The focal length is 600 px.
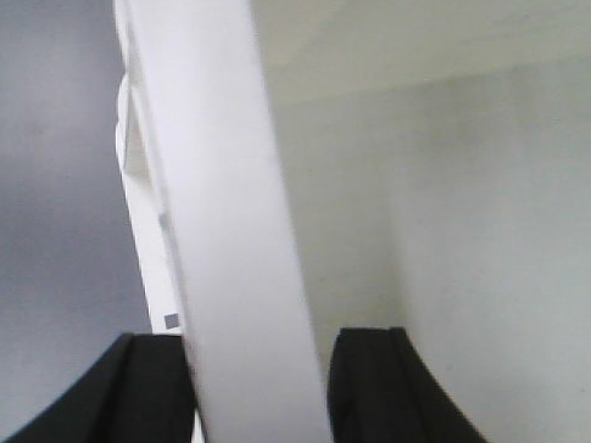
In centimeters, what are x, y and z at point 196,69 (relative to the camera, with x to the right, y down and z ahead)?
(-1.3, -2.0, 7.8)

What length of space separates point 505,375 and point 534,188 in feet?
0.332

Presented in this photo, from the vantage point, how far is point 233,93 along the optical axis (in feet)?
0.258

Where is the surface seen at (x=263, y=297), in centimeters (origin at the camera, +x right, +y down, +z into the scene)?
(-0.4, 1.0, 8.1)

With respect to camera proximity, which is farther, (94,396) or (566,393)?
(566,393)

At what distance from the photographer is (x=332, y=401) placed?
0.329 feet

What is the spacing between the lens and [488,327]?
0.318m

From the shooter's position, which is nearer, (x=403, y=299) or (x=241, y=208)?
(x=241, y=208)

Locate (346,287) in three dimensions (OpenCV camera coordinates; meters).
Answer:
(0.025, 0.033, 0.302)

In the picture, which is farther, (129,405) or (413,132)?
(413,132)

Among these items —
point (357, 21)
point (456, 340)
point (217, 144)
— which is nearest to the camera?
point (217, 144)

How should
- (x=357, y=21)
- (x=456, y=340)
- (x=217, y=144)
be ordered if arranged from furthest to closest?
1. (x=456, y=340)
2. (x=357, y=21)
3. (x=217, y=144)

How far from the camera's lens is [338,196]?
306 millimetres

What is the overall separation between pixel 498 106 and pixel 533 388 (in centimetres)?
15.0

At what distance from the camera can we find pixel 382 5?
20.9cm

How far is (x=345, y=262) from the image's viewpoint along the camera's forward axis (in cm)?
30.4

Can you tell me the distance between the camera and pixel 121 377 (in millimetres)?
94

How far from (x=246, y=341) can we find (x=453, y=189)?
258 millimetres

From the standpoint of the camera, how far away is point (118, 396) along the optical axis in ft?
0.296

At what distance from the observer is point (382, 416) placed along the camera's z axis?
0.280 ft

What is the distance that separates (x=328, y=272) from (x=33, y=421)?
22.7cm
